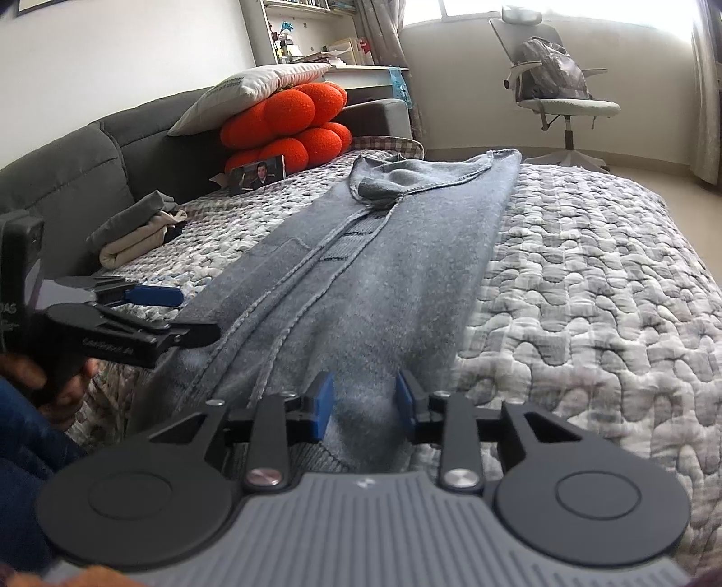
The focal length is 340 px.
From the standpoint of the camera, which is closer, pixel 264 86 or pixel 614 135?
pixel 264 86

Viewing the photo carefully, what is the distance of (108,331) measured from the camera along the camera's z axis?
154mm

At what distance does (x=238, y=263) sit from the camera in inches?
12.03

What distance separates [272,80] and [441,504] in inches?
36.91

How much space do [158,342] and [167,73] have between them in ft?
4.59

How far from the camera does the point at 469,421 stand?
0.08 meters

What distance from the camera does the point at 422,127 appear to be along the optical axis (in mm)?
2208

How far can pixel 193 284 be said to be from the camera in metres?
0.31

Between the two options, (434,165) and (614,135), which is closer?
(434,165)

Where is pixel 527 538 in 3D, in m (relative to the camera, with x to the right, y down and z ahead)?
(0.025, 0.037, 0.037)

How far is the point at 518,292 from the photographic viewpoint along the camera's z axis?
192 millimetres

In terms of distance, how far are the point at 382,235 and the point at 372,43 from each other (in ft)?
7.64

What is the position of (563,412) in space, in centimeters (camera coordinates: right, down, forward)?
(8.9, 5.0, 12.4)

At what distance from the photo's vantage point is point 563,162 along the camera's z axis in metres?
1.47

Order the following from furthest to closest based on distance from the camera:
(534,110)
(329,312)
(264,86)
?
(534,110) > (264,86) > (329,312)

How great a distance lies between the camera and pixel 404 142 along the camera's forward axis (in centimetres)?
88.3

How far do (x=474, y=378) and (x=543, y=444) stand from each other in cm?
9.3

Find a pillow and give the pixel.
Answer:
[253,88]

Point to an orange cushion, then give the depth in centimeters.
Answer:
[289, 122], 73.5 centimeters
